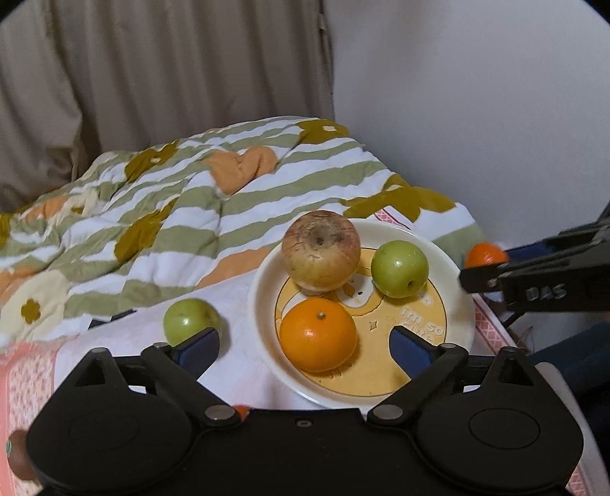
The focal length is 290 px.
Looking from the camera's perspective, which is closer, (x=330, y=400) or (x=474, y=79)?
(x=330, y=400)

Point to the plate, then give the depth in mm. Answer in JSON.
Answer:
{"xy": [263, 305], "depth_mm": 250}

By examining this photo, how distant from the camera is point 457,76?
0.537m

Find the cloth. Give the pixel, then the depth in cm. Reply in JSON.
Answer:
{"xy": [236, 366], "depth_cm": 23.4}

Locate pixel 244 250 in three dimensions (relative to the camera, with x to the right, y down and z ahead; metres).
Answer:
(-0.122, -0.033, 0.563)

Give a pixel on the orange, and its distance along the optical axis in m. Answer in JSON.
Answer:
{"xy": [318, 335], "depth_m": 0.199}

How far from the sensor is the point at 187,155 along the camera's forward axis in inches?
34.78

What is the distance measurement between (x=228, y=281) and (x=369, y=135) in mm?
947

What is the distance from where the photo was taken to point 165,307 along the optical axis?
300 mm

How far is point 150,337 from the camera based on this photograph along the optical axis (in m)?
0.252

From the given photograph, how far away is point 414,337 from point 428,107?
0.819m

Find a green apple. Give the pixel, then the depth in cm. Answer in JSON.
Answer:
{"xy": [398, 268], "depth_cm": 24.0}

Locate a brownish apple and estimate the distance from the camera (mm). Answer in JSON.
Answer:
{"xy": [321, 250], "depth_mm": 235}

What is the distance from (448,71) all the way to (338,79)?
1.962ft

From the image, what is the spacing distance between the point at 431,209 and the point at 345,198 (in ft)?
0.805

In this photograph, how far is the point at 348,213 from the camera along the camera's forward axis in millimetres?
552

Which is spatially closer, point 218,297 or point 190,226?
point 218,297

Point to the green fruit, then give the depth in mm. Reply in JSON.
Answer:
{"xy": [190, 321], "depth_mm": 218}

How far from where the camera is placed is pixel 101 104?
0.819 meters

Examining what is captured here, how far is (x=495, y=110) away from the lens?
0.490 metres

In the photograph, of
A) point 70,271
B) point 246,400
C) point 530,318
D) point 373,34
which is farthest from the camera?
point 373,34

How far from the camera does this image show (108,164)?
882 millimetres

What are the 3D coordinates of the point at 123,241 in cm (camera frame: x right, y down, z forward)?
(-45.2, -6.3, 60.3)
